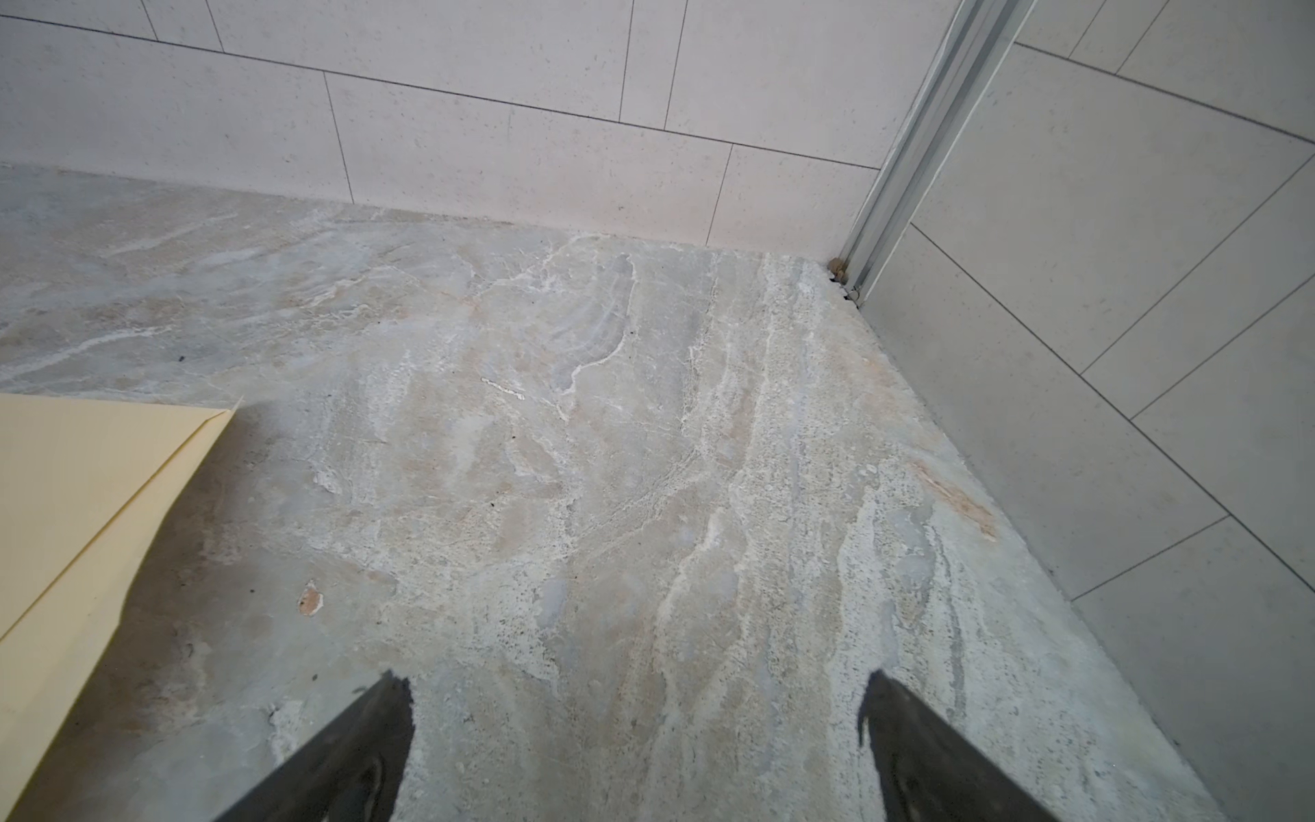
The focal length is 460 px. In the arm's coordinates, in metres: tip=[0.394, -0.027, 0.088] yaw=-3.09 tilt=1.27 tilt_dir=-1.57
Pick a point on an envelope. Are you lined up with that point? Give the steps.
Envelope: at (98, 464)
Where the gripper would land if it went straight down: (591, 795)
Offset right in the picture ≈ -0.207 m
Offset up in the picture ≈ 0.099 m
Picture right, in the arm's axes = (cos(yaw), sin(yaw)) = (cos(-3.09), sin(-3.09)) = (-0.999, -0.052)
Picture up, in the arm's axes = (-sin(yaw), cos(yaw)) = (0.052, -0.999)
Move = offset right · picture right + offset up · picture up = -0.207 · (-0.999, -0.052) + 0.099 · (0.052, -0.999) = (0.212, -0.088) m
Target = tip + move = (0.394, -0.027) + (0.212, -0.088) = (0.606, -0.115) m
Distance to move = √(0.212² + (-0.088)²) = 0.230 m
Lined up (within 0.02 m)? 0.230 ≥ 0.02, so no
